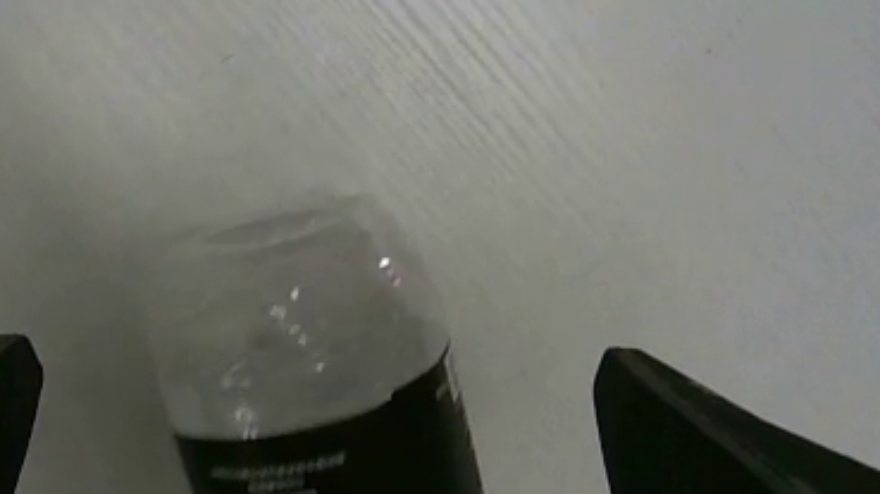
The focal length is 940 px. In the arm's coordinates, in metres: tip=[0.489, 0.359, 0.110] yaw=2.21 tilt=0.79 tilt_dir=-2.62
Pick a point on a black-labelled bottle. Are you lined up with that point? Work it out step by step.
Black-labelled bottle: pixel (296, 320)
Where the gripper would land if lowered straight down: (301, 332)
Gap right in the image ~ 0.000 m
Gap up in the image ~ 0.001 m
Image right, in the arm's axes = (cos(yaw), sin(yaw)) = (cos(2.21), sin(2.21)) = (-0.597, 0.803)
Image up, in the arm's axes = (-sin(yaw), cos(yaw)) = (-0.803, -0.597)
Move = gap right * image right + gap up * image up = 0.000 * (-0.597, 0.803) + 0.001 * (-0.803, -0.597) = (-0.001, -0.001) m
New position = tip + move = (0.489, 0.359) + (-0.001, -0.001) = (0.488, 0.358) m
Length of the move = sqrt((-0.001)**2 + (-0.001)**2) = 0.001 m
Lined up (within 0.02 m)? 0.001 < 0.02, so yes
